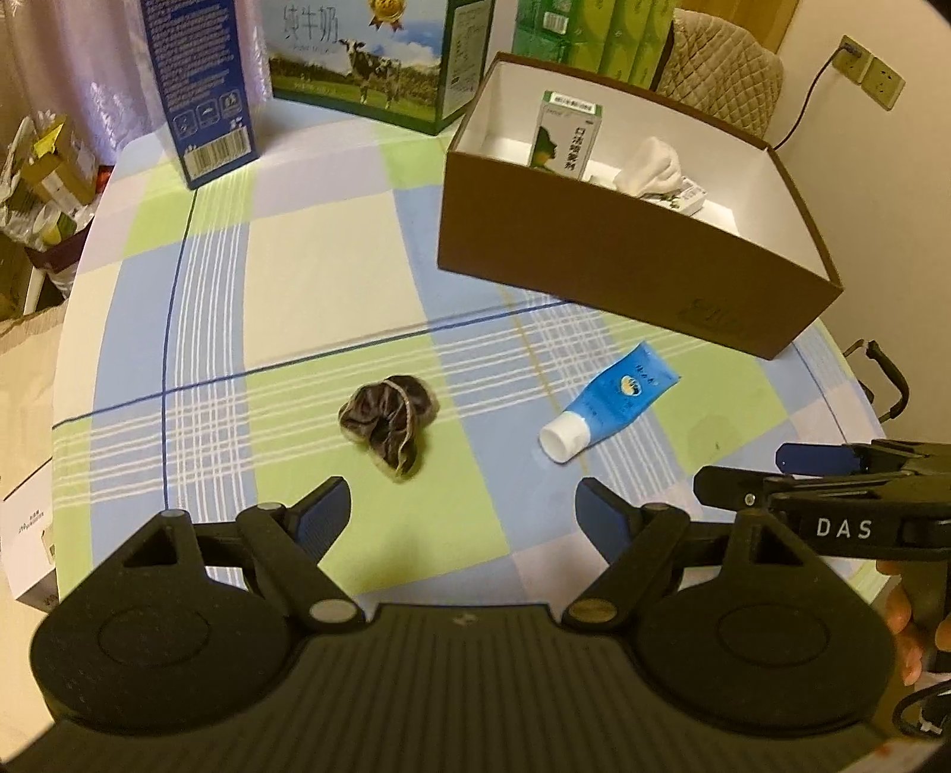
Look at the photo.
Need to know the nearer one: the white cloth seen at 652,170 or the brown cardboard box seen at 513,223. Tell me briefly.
The brown cardboard box is closest.
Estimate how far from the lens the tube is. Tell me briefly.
Around 32.3 centimetres.
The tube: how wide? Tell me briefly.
Probably around 4.1 centimetres.
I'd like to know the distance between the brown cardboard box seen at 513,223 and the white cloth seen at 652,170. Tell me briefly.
I'd say 20.5 centimetres.
